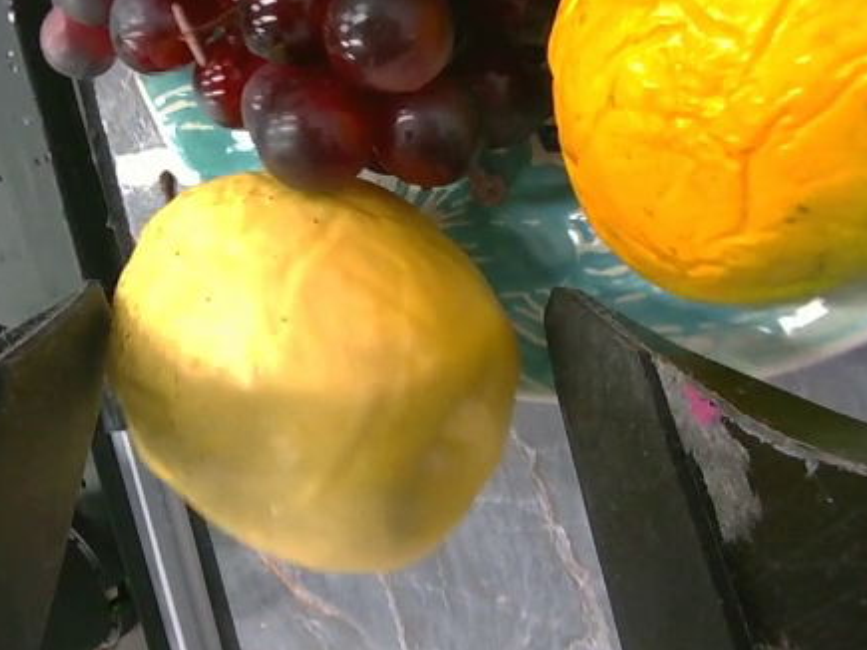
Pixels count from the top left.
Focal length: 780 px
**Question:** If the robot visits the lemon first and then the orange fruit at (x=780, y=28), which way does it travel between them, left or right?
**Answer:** right

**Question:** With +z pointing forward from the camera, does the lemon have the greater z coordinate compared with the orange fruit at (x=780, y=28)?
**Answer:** yes

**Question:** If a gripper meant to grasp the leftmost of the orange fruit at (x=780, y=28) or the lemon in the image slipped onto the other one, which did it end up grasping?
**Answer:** the orange fruit

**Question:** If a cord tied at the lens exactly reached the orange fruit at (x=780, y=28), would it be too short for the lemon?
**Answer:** yes

